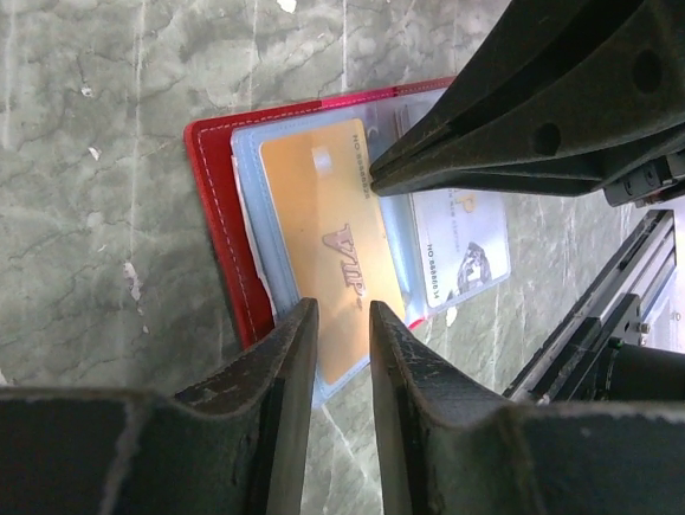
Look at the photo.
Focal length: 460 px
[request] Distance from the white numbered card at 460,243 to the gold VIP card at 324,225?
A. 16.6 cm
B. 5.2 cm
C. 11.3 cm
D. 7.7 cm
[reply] D. 7.7 cm
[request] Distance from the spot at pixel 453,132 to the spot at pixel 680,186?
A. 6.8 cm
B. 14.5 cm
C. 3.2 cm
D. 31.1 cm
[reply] A. 6.8 cm
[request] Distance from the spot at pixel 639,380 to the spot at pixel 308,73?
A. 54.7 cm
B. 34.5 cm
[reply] B. 34.5 cm
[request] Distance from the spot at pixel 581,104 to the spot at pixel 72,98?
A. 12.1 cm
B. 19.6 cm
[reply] A. 12.1 cm
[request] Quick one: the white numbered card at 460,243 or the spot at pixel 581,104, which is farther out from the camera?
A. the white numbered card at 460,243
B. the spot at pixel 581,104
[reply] A. the white numbered card at 460,243
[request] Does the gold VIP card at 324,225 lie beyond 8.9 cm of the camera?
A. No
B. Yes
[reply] B. Yes
